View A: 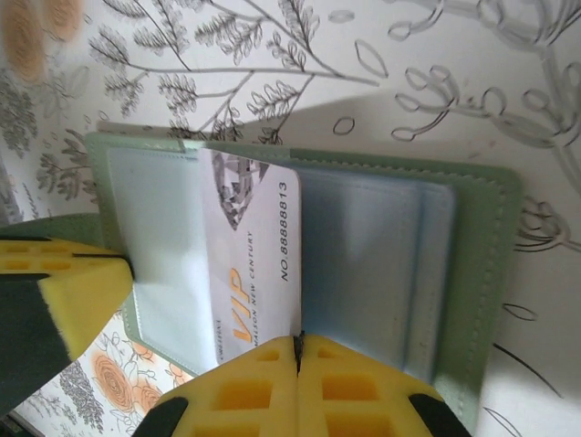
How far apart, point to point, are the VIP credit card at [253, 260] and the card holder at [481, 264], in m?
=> About 0.059 m, straight-line.
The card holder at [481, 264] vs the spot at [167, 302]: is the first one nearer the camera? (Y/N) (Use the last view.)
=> Y
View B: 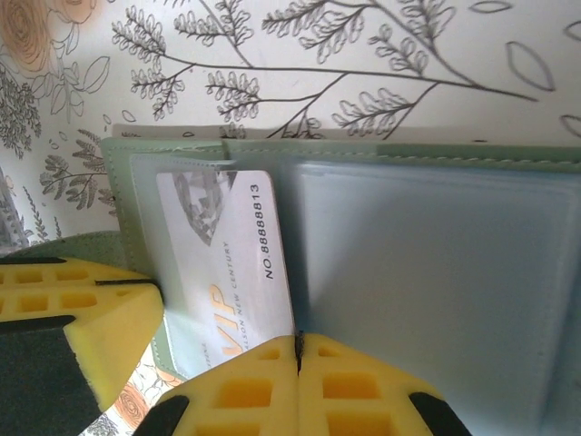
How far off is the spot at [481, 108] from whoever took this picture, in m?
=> I'd say 0.070 m.
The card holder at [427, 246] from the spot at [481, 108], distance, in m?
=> Around 0.030 m, point to point.
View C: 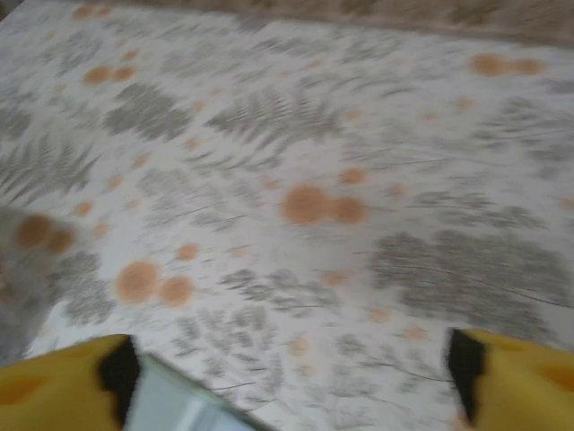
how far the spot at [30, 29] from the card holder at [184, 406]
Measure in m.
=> Around 0.643 m.
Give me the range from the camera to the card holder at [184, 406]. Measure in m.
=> Roughly 0.263 m from the viewpoint.
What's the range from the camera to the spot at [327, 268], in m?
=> Depth: 0.305 m.
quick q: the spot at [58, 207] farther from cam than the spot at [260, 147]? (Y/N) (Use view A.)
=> Y
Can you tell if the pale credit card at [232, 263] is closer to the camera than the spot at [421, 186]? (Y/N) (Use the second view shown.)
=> N
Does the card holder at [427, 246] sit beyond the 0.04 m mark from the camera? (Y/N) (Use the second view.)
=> Y
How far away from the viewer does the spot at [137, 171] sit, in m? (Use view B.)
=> 0.122 m or so.
